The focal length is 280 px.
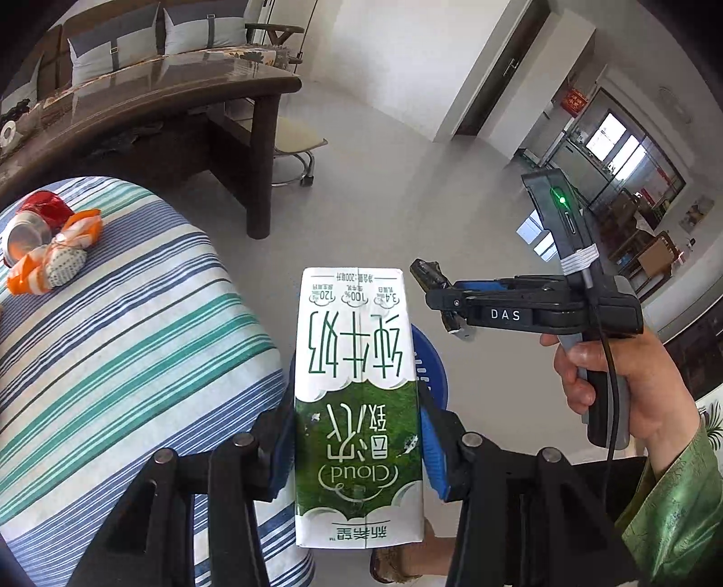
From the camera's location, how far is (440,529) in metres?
0.518

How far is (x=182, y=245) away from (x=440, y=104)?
2.148m

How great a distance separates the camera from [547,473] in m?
0.054

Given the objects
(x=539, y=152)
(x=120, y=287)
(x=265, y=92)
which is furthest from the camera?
(x=539, y=152)

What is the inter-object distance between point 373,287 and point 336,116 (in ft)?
6.326

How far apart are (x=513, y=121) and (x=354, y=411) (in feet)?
11.019

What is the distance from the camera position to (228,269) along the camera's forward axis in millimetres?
702

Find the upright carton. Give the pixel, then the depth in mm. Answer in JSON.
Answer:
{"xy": [357, 398], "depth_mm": 101}

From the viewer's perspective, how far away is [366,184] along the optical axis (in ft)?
3.708

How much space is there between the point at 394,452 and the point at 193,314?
144 mm

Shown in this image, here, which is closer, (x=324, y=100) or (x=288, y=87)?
(x=288, y=87)

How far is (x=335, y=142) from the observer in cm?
128.0

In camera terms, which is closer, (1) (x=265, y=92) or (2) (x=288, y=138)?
(1) (x=265, y=92)

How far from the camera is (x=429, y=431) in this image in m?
0.089

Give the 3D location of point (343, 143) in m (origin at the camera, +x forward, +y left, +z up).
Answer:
(1.303, 0.069, 0.916)

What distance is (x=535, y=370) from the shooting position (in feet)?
2.917

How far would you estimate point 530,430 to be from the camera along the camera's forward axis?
743 millimetres

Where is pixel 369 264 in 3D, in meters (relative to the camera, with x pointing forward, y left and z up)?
(0.877, -0.042, 0.151)
